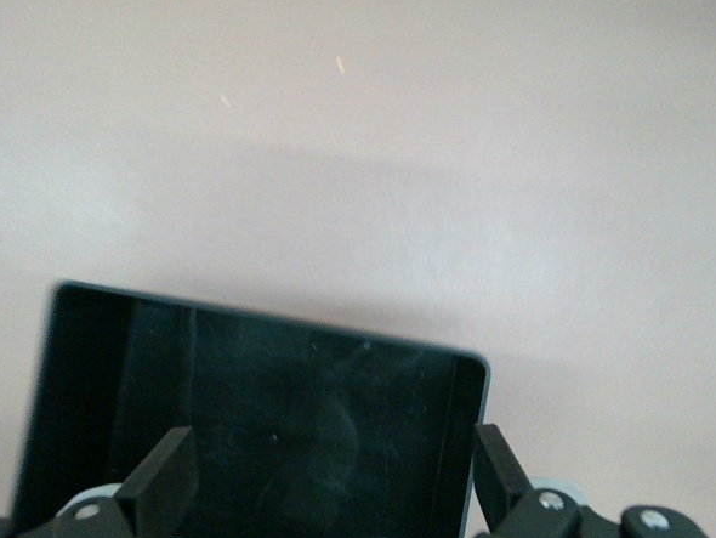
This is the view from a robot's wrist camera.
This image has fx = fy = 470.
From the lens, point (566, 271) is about sixteen inches away.
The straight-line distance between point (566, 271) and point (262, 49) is fourteen inches.
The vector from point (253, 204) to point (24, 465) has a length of eleven inches.
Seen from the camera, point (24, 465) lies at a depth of fourteen inches.
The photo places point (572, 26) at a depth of sixteen inches.
